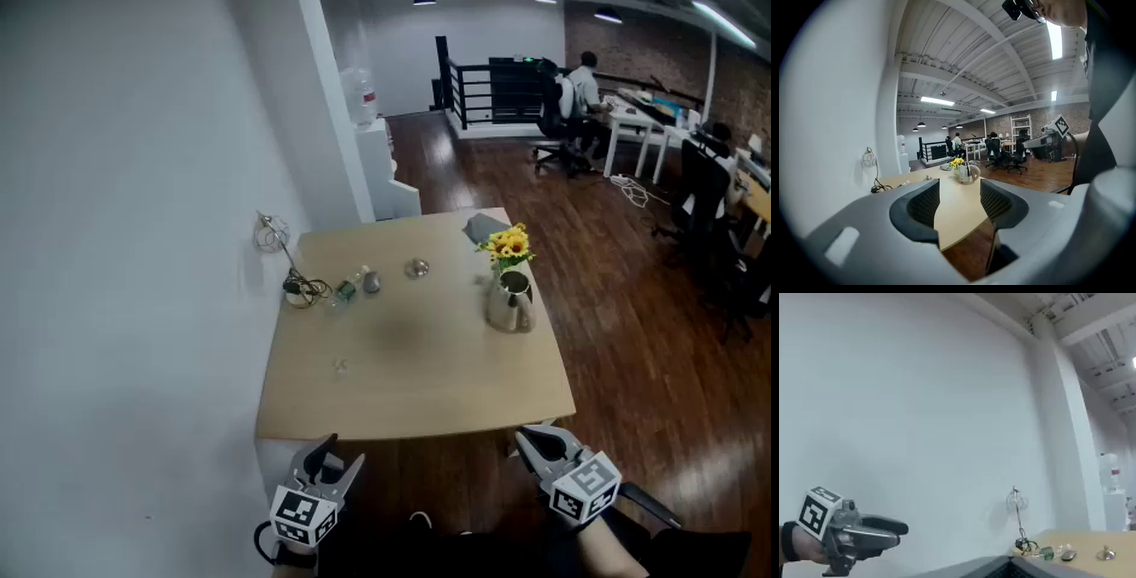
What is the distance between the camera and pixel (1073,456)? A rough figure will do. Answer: approximately 1.3m
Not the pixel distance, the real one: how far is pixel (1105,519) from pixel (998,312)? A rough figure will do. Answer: approximately 2.3m
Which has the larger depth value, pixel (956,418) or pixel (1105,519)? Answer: pixel (1105,519)
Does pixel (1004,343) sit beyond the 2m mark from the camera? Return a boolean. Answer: false
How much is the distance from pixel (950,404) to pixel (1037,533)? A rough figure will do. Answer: approximately 1.1m
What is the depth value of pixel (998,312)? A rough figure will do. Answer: approximately 1.5m
